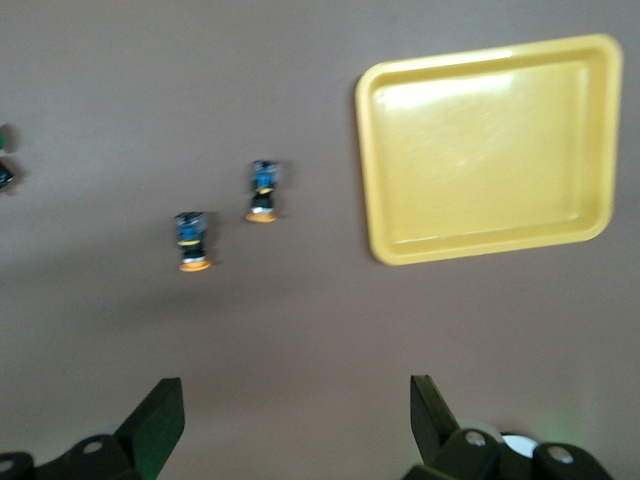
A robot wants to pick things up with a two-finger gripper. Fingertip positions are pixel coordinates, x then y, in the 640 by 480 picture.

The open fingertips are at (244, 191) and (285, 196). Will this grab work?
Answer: Yes

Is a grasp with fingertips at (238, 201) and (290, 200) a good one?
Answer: Yes

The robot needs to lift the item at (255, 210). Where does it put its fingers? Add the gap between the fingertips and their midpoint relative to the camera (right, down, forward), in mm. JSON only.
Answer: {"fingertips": [[247, 188], [281, 191]], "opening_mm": 46, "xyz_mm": [-79, -70, 528]}

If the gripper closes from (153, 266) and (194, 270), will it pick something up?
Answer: No

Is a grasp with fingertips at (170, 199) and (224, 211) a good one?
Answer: No

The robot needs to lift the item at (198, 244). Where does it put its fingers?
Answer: [[175, 238], [215, 240]]

